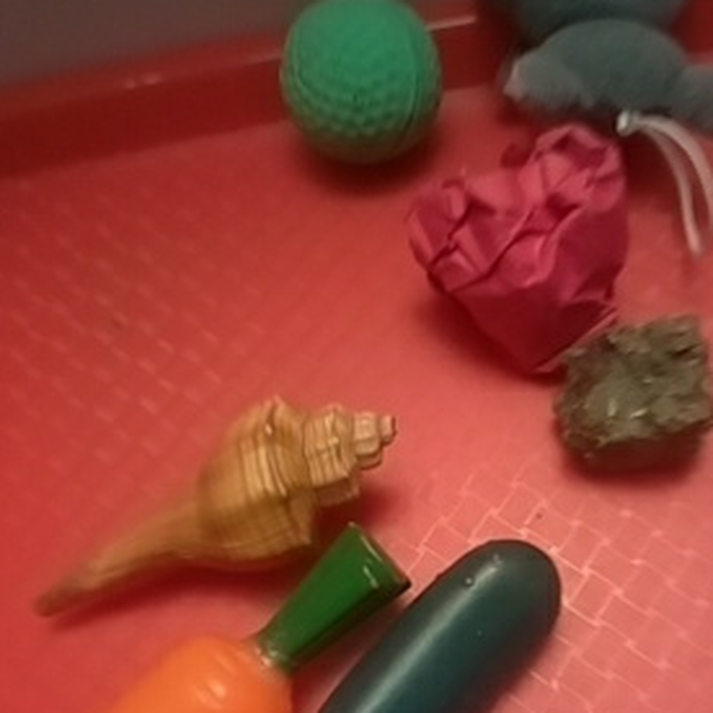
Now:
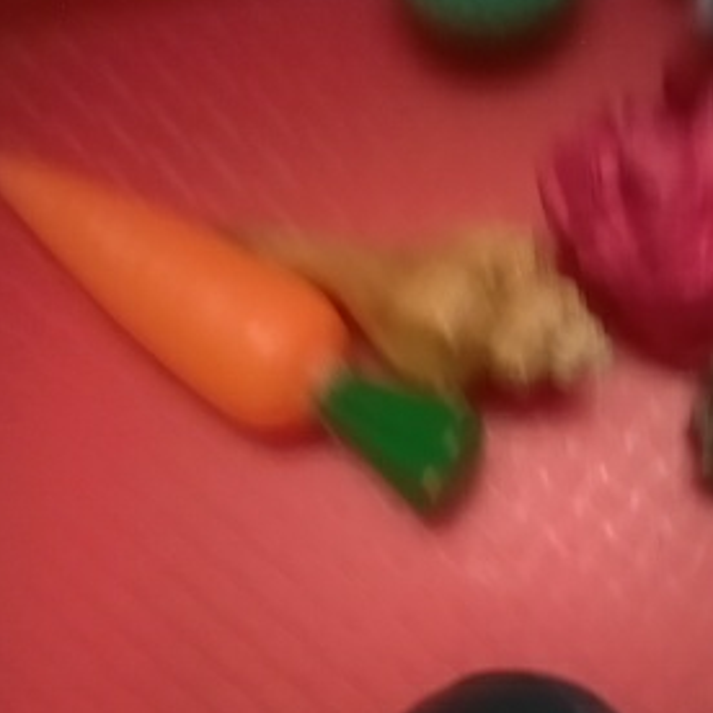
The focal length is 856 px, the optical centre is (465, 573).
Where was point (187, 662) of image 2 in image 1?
[109, 668]
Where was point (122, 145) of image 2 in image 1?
[67, 252]
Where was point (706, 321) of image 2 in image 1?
[550, 319]
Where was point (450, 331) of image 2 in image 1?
moved
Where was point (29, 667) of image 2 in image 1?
out of view
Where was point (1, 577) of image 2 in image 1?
out of view
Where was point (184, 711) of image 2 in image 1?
out of view
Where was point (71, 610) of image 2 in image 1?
out of view
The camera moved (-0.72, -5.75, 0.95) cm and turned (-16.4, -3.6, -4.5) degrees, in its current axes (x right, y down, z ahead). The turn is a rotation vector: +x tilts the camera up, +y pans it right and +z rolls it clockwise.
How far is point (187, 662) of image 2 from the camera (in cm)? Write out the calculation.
In image 1: (109, 668)
Lens distortion: small
Corrected for the turn = (109, 668) rotated by (16.4, 3.6, 4.5) degrees = (170, 396)
Disparity in y = 396 - 662 = -266 px
Pixels from centre = 396 - 573 = -177 px
Depth = (focal length * move down - pixels from centre * move ahead) / disparity = (856 * (-5.75) - (-177) * 0.95) / (-266) = (-4922 - (-168.15)) / (-266) = -4753.85 / (-266) = 17.9 cm
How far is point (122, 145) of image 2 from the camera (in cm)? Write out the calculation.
In image 1: (67, 252)
Lens distortion: too large to triangulate
Depth ~ 18.3 cm
